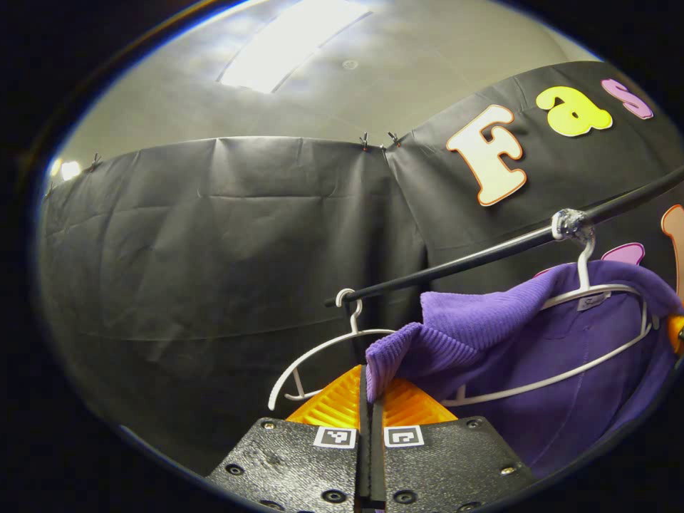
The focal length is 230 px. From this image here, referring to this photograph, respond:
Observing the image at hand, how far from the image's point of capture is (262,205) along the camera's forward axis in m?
0.551

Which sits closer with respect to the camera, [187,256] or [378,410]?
[378,410]

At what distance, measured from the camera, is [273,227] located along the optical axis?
21.20 inches

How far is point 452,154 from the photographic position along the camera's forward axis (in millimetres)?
598

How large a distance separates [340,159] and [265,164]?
26.3cm

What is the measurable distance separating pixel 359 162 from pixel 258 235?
485mm

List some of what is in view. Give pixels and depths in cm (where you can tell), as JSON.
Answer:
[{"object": "purple ribbed sweater", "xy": [543, 370]}, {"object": "black rail", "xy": [486, 256], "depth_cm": 20.5}, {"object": "white hanger", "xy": [586, 285]}]

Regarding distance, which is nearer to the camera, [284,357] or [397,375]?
[397,375]

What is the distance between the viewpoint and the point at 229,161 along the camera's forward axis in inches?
22.25

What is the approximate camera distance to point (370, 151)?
2.671 feet

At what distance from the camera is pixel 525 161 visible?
389 mm

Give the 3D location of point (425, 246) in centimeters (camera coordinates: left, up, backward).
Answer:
(-26.5, 3.8, -68.7)

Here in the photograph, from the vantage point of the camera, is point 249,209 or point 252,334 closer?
point 252,334

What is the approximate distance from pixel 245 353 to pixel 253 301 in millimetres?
127

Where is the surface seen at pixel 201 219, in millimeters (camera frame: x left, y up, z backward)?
(344, 103, -475)

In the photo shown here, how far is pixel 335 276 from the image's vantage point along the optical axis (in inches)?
21.49

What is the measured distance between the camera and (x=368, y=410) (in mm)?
82

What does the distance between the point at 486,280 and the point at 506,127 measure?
0.505m
